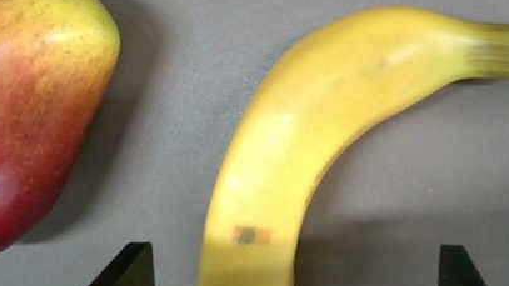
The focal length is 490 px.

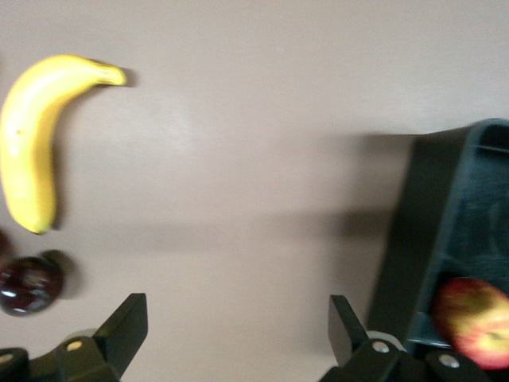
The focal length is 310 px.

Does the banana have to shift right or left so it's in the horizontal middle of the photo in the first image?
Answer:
left
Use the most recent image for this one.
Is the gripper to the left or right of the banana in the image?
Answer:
right
